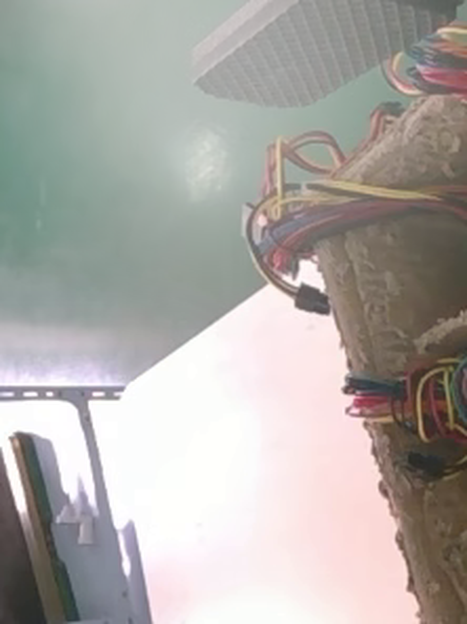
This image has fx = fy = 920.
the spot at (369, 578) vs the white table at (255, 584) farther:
white table at (255, 584)
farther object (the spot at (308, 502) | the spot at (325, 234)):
spot at (308, 502)
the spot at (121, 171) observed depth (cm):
229
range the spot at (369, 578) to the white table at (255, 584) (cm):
17
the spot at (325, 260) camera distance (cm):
49
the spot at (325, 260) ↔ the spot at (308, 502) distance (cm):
42
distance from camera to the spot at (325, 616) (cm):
83
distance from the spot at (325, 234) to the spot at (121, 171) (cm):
185
